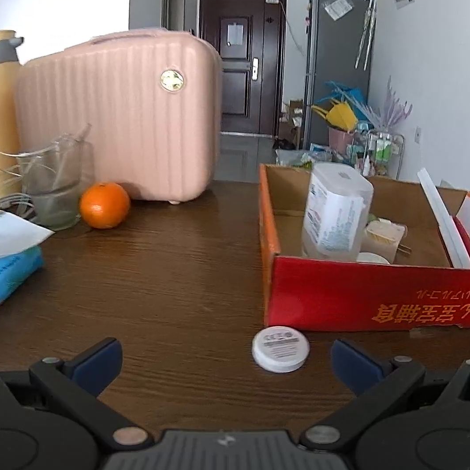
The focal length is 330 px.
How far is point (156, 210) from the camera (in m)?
0.450
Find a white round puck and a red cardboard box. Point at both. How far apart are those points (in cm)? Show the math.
White round puck: at (279, 350), depth ~ 23.1 cm
Red cardboard box: at (417, 292), depth ~ 22.9 cm
Offset in the image plane ~ 11.9 cm
Depth offset = 23.1 - 22.9 = 0.2 cm
Distance = sqrt(offset in the image plane**2 + depth offset**2) = sqrt(11.9**2 + 0.2**2) = 11.9 cm
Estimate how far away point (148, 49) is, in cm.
33.7
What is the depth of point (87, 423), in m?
0.061
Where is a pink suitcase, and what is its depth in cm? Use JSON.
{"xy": [145, 89], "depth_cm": 36.6}
